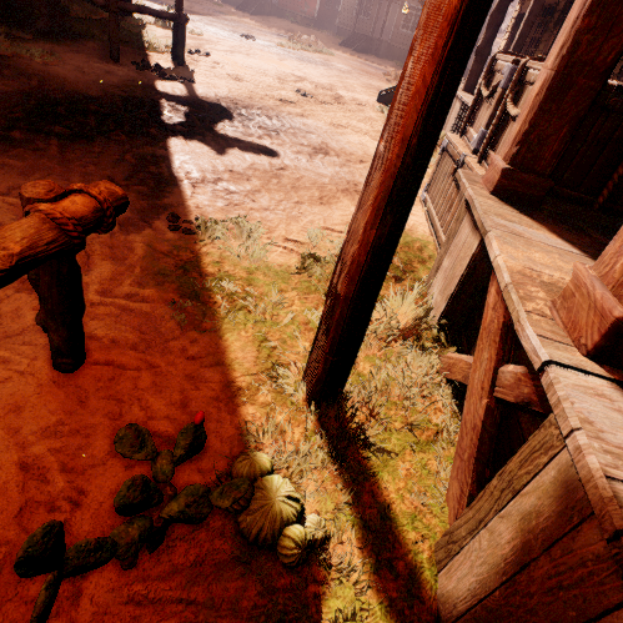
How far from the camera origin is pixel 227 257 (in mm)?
3052

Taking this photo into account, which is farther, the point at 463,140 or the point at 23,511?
the point at 463,140

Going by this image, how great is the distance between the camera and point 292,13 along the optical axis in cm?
2959

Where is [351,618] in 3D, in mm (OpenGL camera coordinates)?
(146, -1076, -1445)

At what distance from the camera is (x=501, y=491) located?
1330 millimetres

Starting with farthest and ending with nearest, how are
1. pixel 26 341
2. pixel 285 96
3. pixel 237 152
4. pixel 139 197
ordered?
1. pixel 285 96
2. pixel 237 152
3. pixel 139 197
4. pixel 26 341

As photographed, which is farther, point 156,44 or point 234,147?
point 156,44

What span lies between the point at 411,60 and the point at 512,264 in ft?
3.26

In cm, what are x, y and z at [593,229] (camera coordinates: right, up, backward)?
(187, 55, -251)

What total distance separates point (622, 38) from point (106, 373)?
3213 millimetres

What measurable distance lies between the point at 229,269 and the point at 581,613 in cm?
260

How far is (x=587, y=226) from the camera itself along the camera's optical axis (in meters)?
2.52

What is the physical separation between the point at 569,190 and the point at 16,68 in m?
6.93

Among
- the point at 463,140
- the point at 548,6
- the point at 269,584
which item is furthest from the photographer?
the point at 548,6

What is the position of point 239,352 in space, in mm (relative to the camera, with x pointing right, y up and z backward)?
(-409, -231, -2339)

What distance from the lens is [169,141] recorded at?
4.74 meters

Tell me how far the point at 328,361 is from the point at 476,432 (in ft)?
2.44

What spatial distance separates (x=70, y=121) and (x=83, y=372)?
12.2 feet

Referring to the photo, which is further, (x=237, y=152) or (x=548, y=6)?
(x=548, y=6)

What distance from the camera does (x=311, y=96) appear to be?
9.07 metres

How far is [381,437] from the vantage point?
2065 mm

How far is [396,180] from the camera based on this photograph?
1.37m

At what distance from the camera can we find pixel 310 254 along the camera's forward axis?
329cm
